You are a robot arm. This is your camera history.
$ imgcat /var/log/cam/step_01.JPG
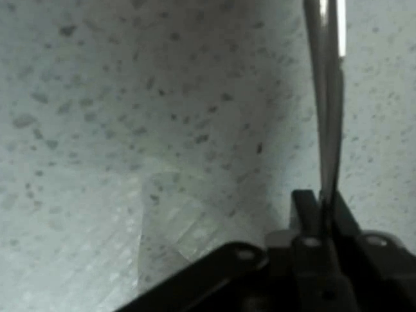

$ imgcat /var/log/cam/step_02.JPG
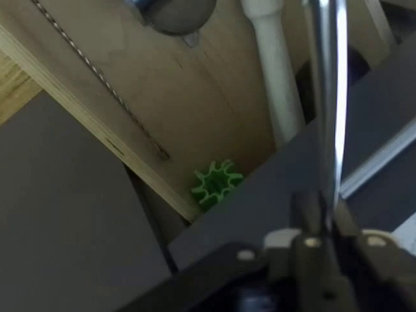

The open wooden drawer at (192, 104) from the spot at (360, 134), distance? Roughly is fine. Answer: 18 cm
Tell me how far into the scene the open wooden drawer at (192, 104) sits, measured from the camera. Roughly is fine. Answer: 48 cm
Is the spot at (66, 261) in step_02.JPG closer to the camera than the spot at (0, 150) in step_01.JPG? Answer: no
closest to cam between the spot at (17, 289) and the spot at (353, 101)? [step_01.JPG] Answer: the spot at (17, 289)
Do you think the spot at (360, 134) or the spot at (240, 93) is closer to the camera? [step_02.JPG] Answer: the spot at (360, 134)
